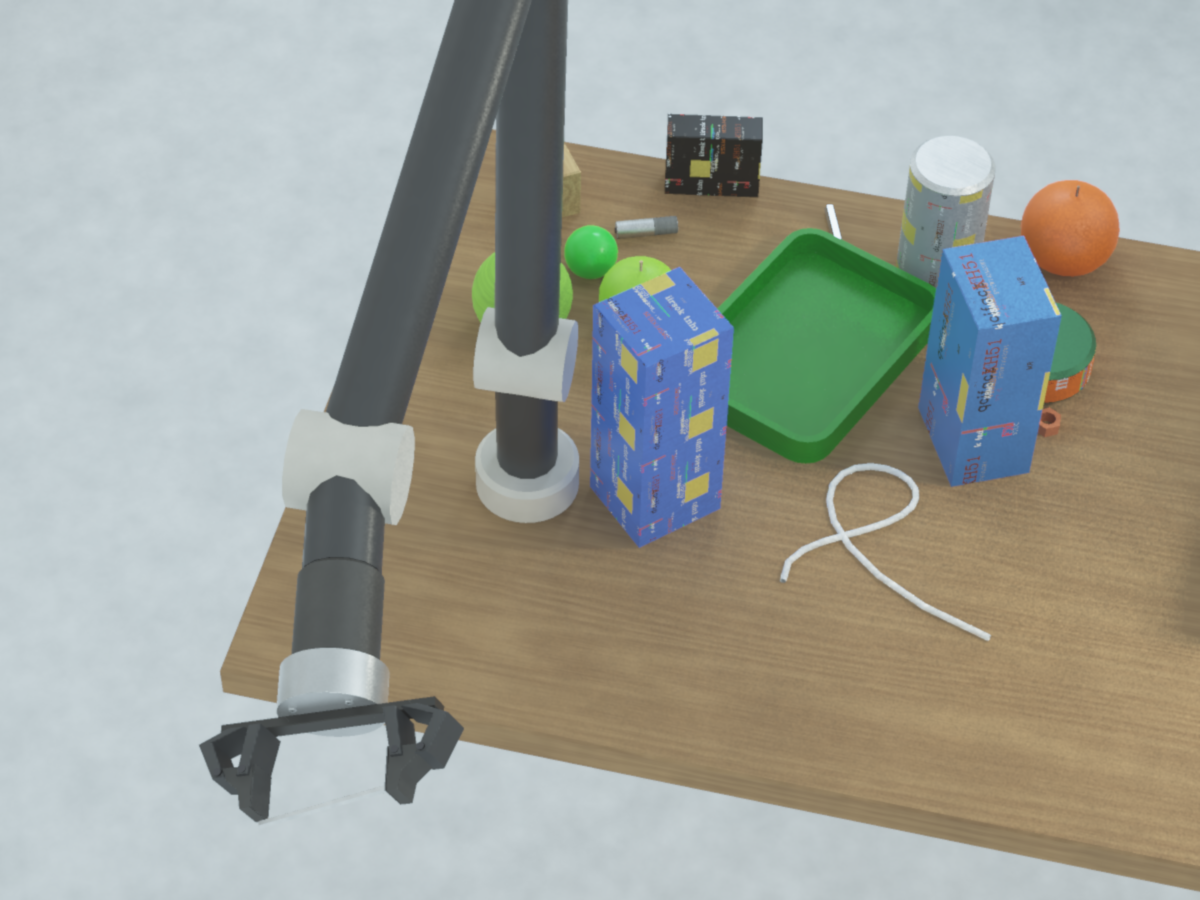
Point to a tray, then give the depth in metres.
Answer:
(819, 342), 2.171 metres

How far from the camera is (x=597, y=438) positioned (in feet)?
6.631

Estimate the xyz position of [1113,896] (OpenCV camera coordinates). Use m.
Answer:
(0.503, 0.437, 2.701)

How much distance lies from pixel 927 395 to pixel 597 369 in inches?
11.23

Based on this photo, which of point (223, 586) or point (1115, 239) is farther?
point (223, 586)

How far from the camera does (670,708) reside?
1946mm

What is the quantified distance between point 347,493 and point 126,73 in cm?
200.3

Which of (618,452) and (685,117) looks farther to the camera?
(685,117)

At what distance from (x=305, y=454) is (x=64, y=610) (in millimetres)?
1405

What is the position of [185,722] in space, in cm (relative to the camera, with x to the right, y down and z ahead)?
(-42.3, 27.8, 282.0)

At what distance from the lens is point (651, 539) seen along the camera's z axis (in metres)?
2.040

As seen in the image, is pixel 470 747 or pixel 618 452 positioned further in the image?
pixel 470 747

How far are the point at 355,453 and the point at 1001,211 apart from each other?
187.5 cm

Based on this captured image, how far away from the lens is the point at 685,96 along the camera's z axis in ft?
11.285

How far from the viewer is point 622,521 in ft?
6.711

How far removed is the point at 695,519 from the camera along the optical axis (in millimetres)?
2054

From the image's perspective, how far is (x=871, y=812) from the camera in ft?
6.257

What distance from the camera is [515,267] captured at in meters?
1.880
